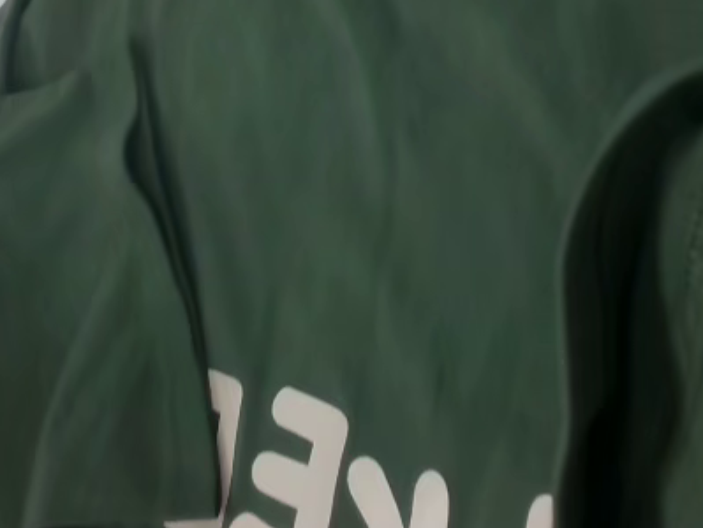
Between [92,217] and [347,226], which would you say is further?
[92,217]

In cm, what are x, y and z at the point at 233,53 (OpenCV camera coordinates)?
(-4.0, -7.1, 36.0)

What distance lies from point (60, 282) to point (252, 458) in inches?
4.74

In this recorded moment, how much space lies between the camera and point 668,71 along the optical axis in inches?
9.99

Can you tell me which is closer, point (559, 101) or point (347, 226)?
point (559, 101)

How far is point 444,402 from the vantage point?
0.281 m

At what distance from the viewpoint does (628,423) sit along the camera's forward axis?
0.238 meters

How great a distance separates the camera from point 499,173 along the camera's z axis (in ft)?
0.921

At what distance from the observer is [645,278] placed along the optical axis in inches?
9.20

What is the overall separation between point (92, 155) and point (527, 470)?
211mm

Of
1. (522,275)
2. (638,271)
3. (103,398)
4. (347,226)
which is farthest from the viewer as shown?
(103,398)

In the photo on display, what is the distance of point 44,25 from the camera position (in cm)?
43.2

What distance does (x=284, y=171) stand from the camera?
0.335 m

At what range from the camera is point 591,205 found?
237mm

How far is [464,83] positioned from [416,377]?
8.1 centimetres

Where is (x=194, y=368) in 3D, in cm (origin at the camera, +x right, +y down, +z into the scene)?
(-5.1, 3.4, 34.5)

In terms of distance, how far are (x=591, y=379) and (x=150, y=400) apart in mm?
166
